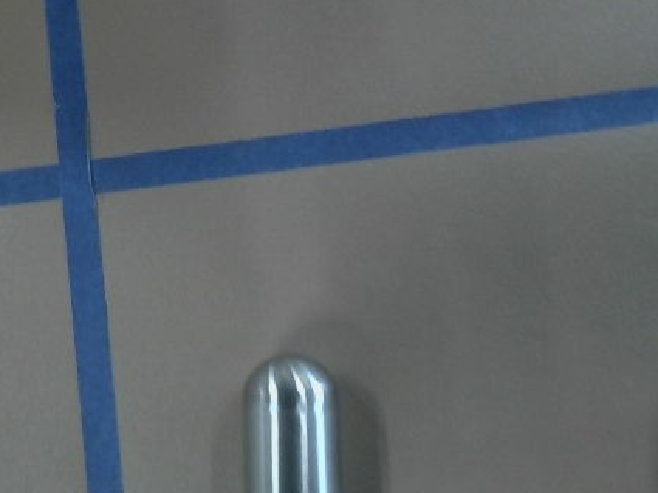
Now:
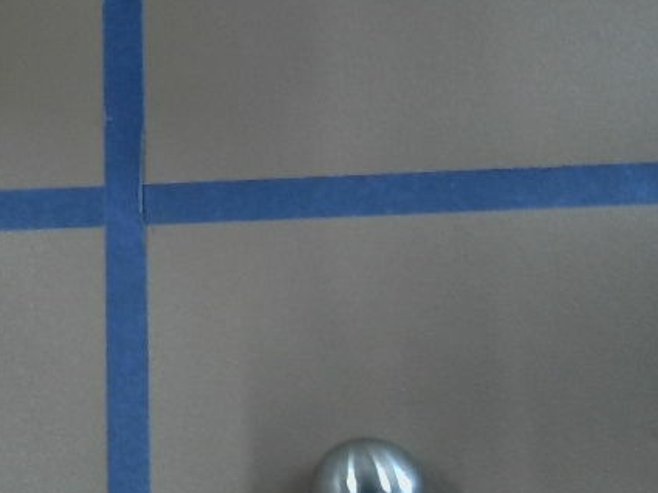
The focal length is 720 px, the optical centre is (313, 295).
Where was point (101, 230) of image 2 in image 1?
[59, 201]
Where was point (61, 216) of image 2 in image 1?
[24, 193]
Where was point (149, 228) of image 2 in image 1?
[98, 197]
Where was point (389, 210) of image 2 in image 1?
[298, 164]
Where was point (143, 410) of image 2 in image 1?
[105, 349]
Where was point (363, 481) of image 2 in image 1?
[281, 386]
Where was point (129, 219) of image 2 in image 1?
[81, 190]
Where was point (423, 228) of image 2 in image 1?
[327, 177]
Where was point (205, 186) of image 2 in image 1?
[142, 158]
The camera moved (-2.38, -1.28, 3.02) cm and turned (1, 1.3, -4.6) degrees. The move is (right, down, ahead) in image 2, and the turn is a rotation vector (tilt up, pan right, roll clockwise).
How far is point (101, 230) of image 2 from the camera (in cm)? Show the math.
Same point in image 1: (59, 201)
Lens distortion: small
With the camera's turn undone = (59, 201) rotated by (-1, -1.3, 4.6) degrees = (49, 192)
Shift in x = 49 - 101 = -52 px
Pixels from centre = 49 - 313 = -264 px
Depth = (focal length × move right - pixels from centre × move ahead) / shift = (720 × (-2.38) - (-264) × 3.02) / (-52) = (-1713.6 - (-797.28)) / (-52) = -916.32 / (-52) = 17.6 cm
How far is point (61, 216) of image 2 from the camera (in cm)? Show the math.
Same point in image 1: (24, 193)
Lens distortion: small
With the camera's turn undone = (24, 193) rotated by (-1, -1.3, 4.6) degrees = (14, 181)
Shift in x = 14 - 61 = -47 px
Pixels from centre = 14 - 313 = -299 px
Depth = (focal length × move right - pixels from centre × move ahead) / shift = (720 × (-2.38) - (-299) × 3.02) / (-47) = (-1713.6 - (-902.98)) / (-47) = -810.62 / (-47) = 17.2 cm
